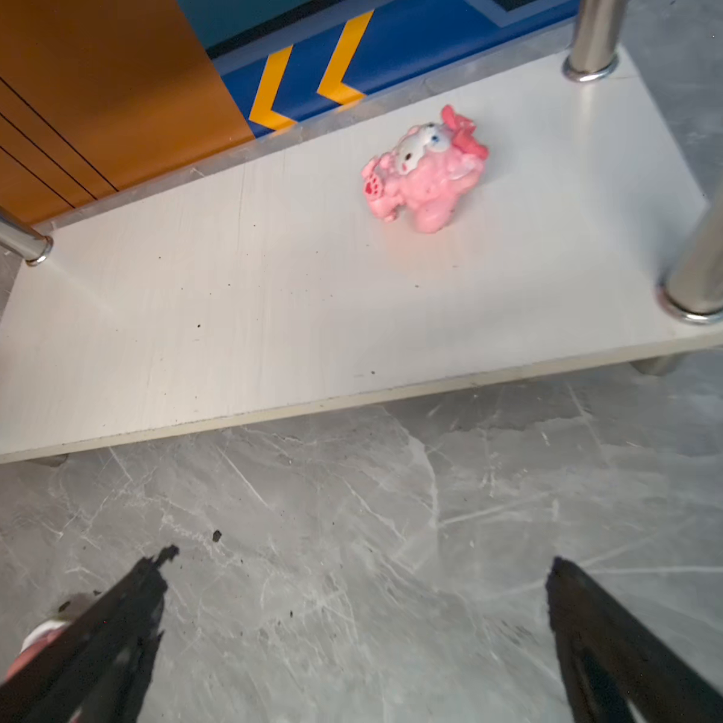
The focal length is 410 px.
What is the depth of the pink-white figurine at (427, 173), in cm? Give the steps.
True span ≈ 4.7 cm
Edges: (400, 139), (455, 208)
Span in pixels = sqrt((455 - 400)^2 + (208 - 139)^2) = 88 px
Depth = focal length * true span / span in pixels = 410 * 4.7 / 88 = 21.9 cm
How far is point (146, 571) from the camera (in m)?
0.088
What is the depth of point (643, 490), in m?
0.216
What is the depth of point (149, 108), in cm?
44.3
